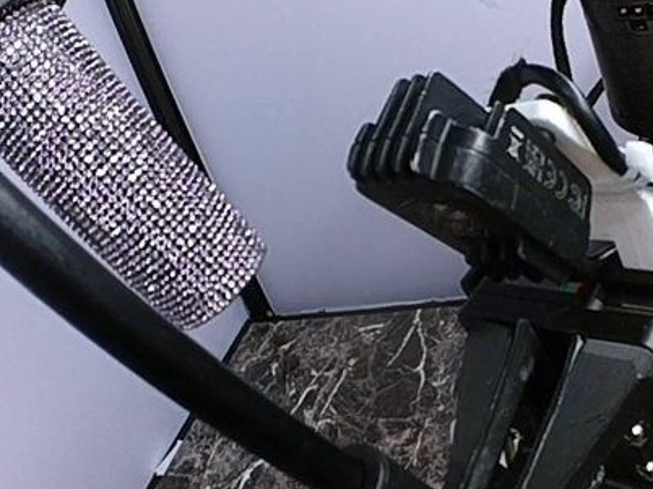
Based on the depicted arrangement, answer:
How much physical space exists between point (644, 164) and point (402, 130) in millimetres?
58

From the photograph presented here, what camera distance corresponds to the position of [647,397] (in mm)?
118

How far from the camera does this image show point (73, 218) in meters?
0.129

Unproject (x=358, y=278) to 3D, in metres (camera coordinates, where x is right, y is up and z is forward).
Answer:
(0.052, -0.056, 0.918)

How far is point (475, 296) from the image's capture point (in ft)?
0.569

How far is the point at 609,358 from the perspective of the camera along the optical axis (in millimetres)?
123

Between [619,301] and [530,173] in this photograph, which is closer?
[530,173]

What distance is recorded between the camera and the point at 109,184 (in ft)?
0.419

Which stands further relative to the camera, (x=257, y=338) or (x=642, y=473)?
(x=257, y=338)

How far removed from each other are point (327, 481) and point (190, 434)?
0.705 m

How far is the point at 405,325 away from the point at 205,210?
667mm

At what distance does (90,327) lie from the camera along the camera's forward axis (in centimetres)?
7.6

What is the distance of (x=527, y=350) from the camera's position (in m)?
0.147

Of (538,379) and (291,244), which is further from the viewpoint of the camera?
(291,244)

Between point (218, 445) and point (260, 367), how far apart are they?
0.493 ft

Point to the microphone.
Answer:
[95, 173]

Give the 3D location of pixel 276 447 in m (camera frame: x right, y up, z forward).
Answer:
(-0.009, -0.035, 0.091)

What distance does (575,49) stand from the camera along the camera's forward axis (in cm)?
60.5

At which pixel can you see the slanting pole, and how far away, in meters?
(78, 291), 0.074 meters
